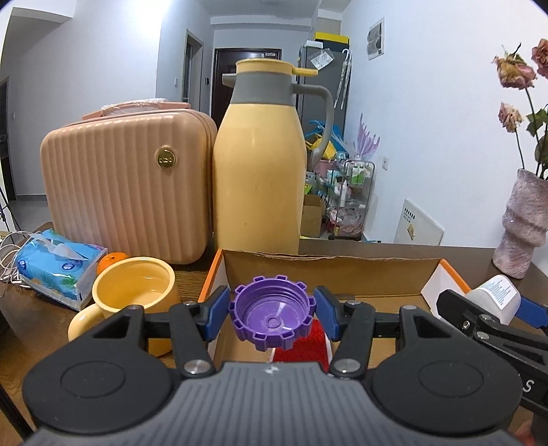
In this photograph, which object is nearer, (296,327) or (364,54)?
(296,327)

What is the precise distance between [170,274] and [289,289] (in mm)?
155

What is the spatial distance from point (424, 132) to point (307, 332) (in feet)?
4.616

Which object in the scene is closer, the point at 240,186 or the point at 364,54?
the point at 240,186

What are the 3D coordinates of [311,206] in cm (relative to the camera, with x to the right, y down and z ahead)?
(31.4, -18.4, 206.5)

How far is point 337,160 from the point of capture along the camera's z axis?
2118 millimetres

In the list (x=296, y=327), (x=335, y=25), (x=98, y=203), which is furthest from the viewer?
(x=335, y=25)

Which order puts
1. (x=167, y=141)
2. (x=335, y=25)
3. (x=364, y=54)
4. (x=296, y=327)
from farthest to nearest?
(x=335, y=25), (x=364, y=54), (x=167, y=141), (x=296, y=327)

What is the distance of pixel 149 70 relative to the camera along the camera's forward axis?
1.958m

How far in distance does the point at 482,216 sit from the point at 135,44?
304.0 centimetres

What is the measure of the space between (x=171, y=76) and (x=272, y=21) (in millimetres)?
2225

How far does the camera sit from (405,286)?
34.6 centimetres

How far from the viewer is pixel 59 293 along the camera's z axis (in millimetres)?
248

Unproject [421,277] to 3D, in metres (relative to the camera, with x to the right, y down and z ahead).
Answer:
(0.227, 0.074, 0.339)

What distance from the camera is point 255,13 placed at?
3.104 metres

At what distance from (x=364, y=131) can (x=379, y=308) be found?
2096 mm

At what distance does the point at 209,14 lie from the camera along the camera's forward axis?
3042mm

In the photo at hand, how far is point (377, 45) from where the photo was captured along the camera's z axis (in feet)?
5.078

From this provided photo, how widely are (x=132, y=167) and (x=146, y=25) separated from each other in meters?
2.642

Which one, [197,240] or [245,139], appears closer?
[245,139]

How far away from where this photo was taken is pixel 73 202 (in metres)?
0.318

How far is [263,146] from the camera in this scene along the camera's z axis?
0.313 metres

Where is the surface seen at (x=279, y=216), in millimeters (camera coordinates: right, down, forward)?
(10, -17, 359)
